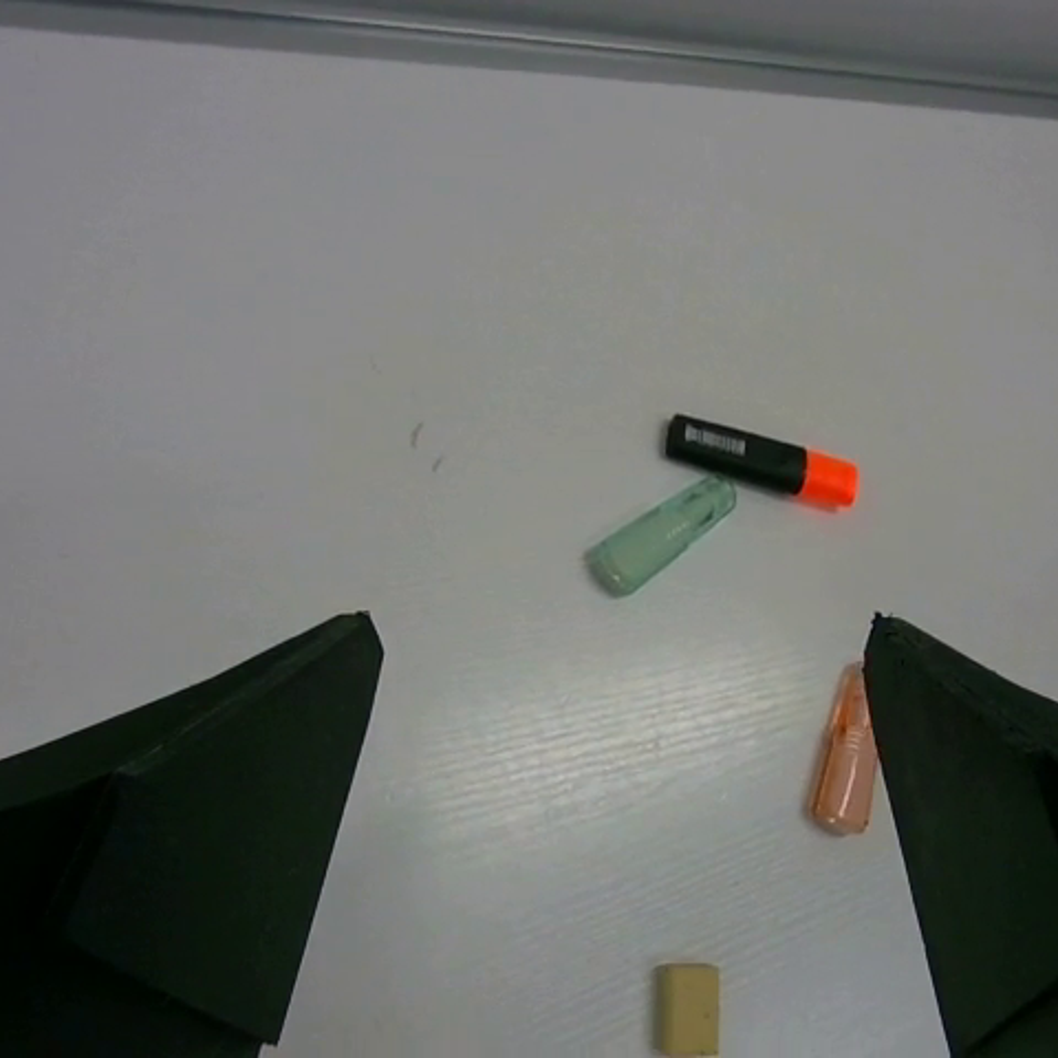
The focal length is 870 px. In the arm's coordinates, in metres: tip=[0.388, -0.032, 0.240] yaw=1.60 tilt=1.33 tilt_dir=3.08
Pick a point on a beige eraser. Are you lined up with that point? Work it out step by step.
Beige eraser: at (691, 986)
Where the gripper would land if it went straight down: (435, 807)
Gap right in the image: about 0.108 m
Gap up in the image: about -0.066 m
Image right, in the arm's axes = (cos(yaw), sin(yaw)) = (cos(1.60), sin(1.60)) = (-0.029, 1.000)
Image up, in the arm's axes = (-sin(yaw), cos(yaw)) = (-1.000, -0.029)
Move = gap right * image right + gap up * image up = 0.108 * (-0.029, 1.000) + (-0.066) * (-1.000, -0.029) = (0.063, 0.110) m
Target = tip + move = (0.388, -0.032) + (0.063, 0.110) = (0.451, 0.078) m
Distance to move = sqrt(0.063^2 + 0.110^2) = 0.127 m
Lined up (within 0.02 m)? 0.127 >= 0.02, so no
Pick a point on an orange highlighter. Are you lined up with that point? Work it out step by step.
Orange highlighter: at (843, 805)
Where the gripper would land if it went straight down: (435, 807)
Gap right in the image: about 0.183 m
Gap up in the image: about 0.008 m
Image right, in the arm's axes = (cos(yaw), sin(yaw)) = (cos(1.60), sin(1.60)) = (-0.029, 1.000)
Image up, in the arm's axes = (-sin(yaw), cos(yaw)) = (-1.000, -0.029)
Move = gap right * image right + gap up * image up = 0.183 * (-0.029, 1.000) + 0.008 * (-1.000, -0.029) = (-0.013, 0.183) m
Target = tip + move = (0.388, -0.032) + (-0.013, 0.183) = (0.375, 0.151) m
Distance to move = sqrt((-0.013)^2 + 0.183^2) = 0.183 m
Lined up (within 0.02 m)? 0.183 >= 0.02, so no
